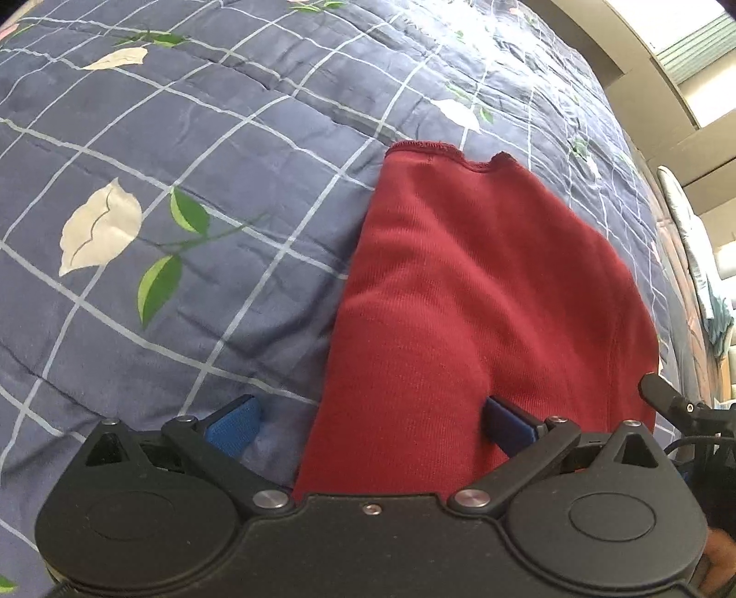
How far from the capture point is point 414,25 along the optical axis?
0.325 m

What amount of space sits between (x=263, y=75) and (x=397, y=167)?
131 mm

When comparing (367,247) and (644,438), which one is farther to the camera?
(367,247)

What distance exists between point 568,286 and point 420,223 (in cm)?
10.5

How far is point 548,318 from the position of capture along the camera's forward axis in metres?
0.188

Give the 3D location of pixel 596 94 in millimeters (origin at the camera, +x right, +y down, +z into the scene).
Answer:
(575, -577, 604)

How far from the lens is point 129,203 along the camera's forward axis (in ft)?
0.442

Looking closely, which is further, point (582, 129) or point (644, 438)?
point (582, 129)

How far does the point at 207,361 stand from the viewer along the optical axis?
0.459 feet

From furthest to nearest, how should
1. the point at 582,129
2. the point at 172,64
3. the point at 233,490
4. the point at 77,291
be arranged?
the point at 582,129
the point at 172,64
the point at 77,291
the point at 233,490

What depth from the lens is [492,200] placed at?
0.192 m

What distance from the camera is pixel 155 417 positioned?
0.405 ft

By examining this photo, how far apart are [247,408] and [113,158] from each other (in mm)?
155

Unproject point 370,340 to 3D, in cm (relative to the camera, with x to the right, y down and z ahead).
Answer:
(-0.1, 0.9, 14.2)

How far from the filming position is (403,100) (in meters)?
0.251

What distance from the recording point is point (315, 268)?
0.572 feet

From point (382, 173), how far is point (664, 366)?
44.1cm

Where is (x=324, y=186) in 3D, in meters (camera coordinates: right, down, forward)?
(-0.028, -0.077, 0.191)

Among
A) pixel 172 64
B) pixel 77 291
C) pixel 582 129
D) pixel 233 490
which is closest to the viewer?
pixel 233 490

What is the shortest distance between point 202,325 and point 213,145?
106 millimetres

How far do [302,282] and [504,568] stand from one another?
150 mm

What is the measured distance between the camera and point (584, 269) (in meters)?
0.191

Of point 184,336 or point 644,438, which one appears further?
point 184,336
